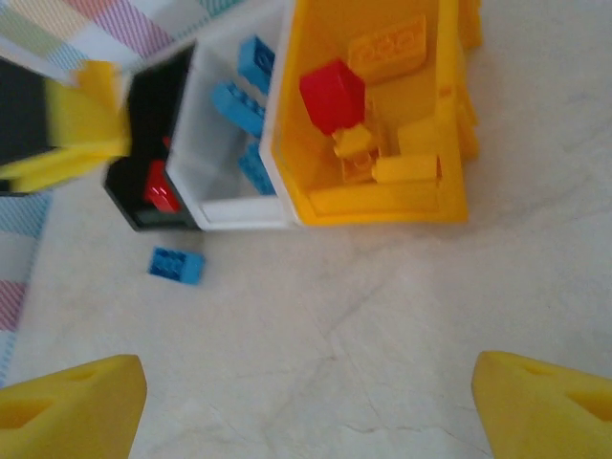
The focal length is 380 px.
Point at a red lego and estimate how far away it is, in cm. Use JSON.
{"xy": [332, 91], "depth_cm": 23.5}
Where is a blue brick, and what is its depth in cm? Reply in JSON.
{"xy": [175, 265], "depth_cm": 38.4}
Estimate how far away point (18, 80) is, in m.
0.178
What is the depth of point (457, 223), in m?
0.251
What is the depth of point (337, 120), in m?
0.245
